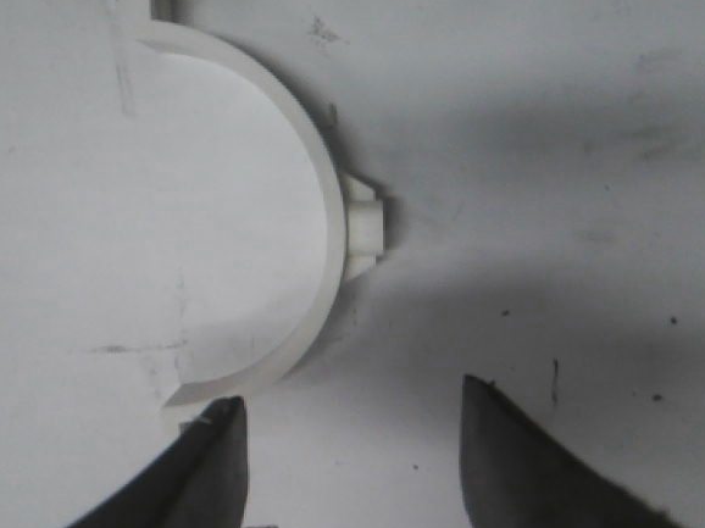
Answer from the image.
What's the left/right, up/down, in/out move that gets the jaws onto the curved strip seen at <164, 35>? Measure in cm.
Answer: The curved strip seen at <164, 35> is 6.1cm to the left, 7.4cm up and 10.5cm forward.
